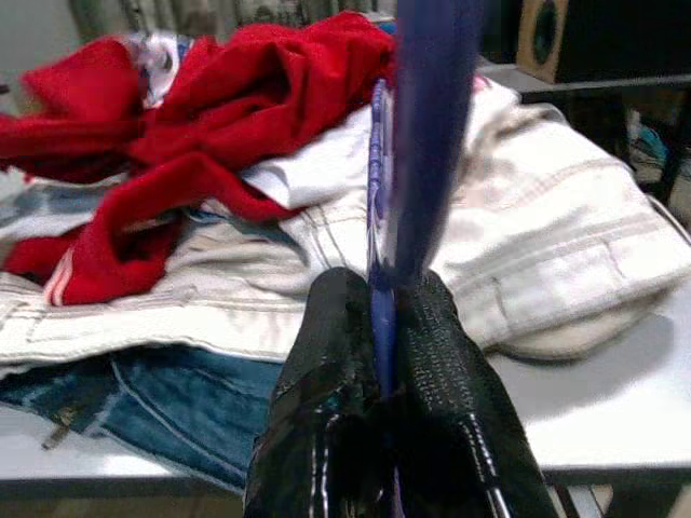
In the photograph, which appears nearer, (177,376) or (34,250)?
(177,376)

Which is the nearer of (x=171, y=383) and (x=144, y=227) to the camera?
(x=171, y=383)

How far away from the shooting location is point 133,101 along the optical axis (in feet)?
0.87

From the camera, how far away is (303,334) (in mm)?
71

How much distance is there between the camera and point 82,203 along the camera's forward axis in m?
0.27

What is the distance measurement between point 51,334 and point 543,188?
251 millimetres

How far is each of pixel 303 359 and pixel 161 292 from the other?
0.630 ft

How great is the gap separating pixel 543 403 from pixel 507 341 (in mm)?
31

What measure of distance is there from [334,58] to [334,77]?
1.7 cm

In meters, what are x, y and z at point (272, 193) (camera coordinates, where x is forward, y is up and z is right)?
(0.211, 0.031, -0.035)

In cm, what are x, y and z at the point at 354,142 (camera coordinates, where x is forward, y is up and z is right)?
(22.1, 5.8, 0.5)

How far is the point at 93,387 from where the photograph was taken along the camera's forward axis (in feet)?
0.69

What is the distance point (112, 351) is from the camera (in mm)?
220

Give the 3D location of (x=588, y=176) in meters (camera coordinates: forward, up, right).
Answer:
(0.211, 0.039, 0.120)

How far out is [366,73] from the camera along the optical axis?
247 mm

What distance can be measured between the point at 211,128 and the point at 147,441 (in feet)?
0.52

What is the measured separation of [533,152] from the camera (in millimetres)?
236

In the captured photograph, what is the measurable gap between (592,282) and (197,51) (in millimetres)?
285

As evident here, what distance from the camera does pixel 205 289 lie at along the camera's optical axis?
233 millimetres

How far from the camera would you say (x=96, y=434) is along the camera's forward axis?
0.643ft

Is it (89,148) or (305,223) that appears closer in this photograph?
(305,223)
